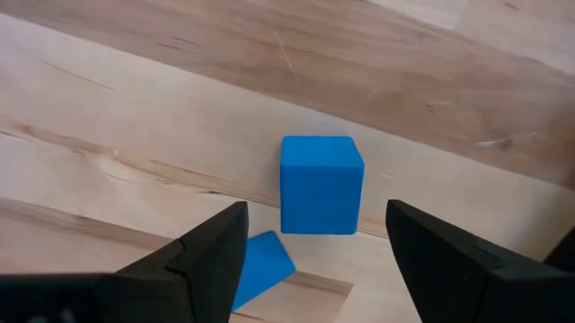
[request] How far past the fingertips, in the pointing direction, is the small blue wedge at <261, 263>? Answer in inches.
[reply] 1.1
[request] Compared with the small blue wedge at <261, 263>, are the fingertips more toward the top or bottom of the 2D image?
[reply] top
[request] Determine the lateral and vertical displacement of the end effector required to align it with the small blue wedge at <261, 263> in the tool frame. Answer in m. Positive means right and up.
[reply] (-0.027, -0.046)
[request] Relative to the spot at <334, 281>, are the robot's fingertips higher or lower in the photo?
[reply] higher
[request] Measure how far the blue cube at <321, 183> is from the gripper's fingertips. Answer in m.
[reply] 0.013
